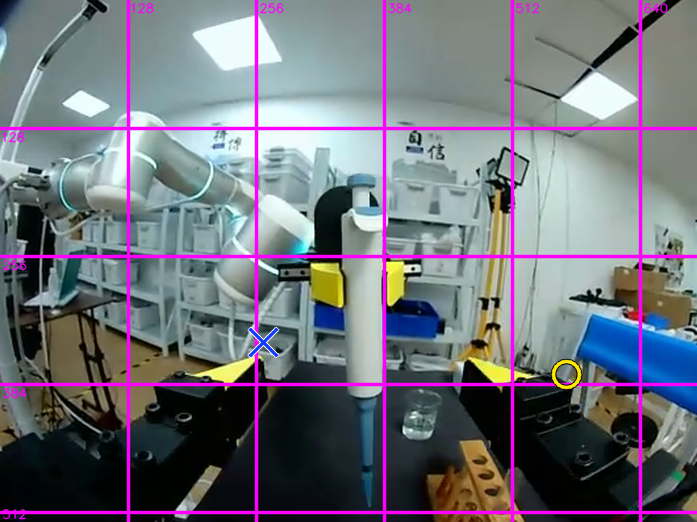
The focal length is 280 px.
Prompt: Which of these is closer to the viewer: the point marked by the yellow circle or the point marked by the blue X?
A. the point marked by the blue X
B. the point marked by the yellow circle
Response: B

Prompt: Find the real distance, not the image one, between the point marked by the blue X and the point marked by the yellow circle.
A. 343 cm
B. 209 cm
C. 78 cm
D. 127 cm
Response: B

